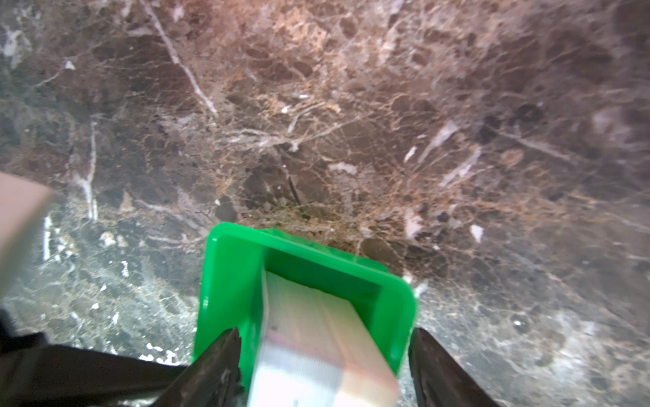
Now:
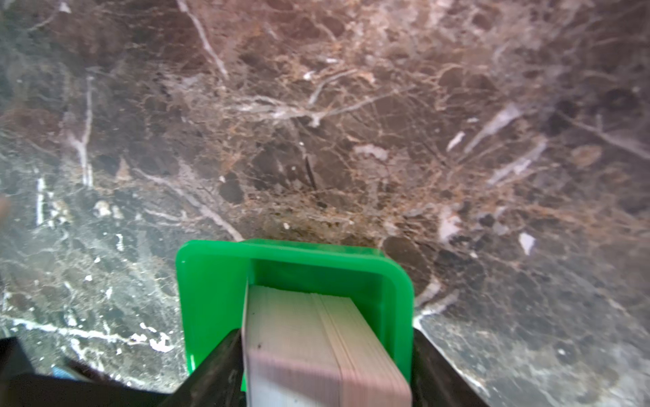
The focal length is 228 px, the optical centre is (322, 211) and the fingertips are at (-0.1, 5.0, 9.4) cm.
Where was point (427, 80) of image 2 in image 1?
[382, 107]
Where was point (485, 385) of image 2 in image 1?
[460, 361]
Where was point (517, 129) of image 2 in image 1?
[457, 140]
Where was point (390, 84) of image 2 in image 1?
[353, 112]
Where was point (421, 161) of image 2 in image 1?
[385, 173]
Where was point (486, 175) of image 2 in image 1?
[438, 180]
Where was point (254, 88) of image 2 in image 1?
[240, 122]
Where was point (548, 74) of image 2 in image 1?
[474, 96]
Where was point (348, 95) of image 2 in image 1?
[319, 123]
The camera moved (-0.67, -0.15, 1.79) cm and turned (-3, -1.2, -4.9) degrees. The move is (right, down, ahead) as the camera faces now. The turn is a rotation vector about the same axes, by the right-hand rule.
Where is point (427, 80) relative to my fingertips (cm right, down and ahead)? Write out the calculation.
Match in image 1: (382, 107)
Lens distortion: small
Corrected for the turn = (382, 107) rotated by (3, 1.2, 4.9) degrees = (398, 97)
Shift in x = 398 − 427 = -29 px
Pixels from centre = 398 − 322 = 76 px
Depth = (focal length × move right − pixels from centre × move ahead) ÷ shift = (228 × (-0.67) − 76 × 1.79) ÷ (-29) = (-152.76 − 136.04) ÷ (-29) = -288.8 ÷ (-29) = 10.0 cm
Right of the camera ≈ 4.6 cm
Down from the camera ≈ -5.4 cm
Offset = (right, down, depth) − fingertips = (4.6, -5.4, 10.0) − (-0.1, 5.0, 9.4) = (4.7, -10.4, 0.6) cm
Would the fingertips close on that exact spot? no
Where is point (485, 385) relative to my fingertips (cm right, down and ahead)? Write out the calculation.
Match in image 1: (460, 361)
Lens distortion: small
Corrected for the turn = (460, 361) rotated by (3, 1.2, 4.9) degrees = (449, 357)
Shift in x = 449 − 485 = -36 px
Pixels from centre = 449 − 322 = 127 px
Depth = (focal length × move right − pixels from centre × move ahead) ÷ shift = (228 × (-0.67) − 127 × 1.79) ÷ (-36) = (-152.76 − 227.33) ÷ (-36) = -380.09 ÷ (-36) = 10.6 cm
Right of the camera ≈ 7.6 cm
Down from the camera ≈ 7.6 cm
Offset = (right, down, depth) − fingertips = (7.6, 7.6, 10.6) − (-0.1, 5.0, 9.4) = (7.7, 2.6, 1.2) cm
Would the fingertips close on that exact spot? no
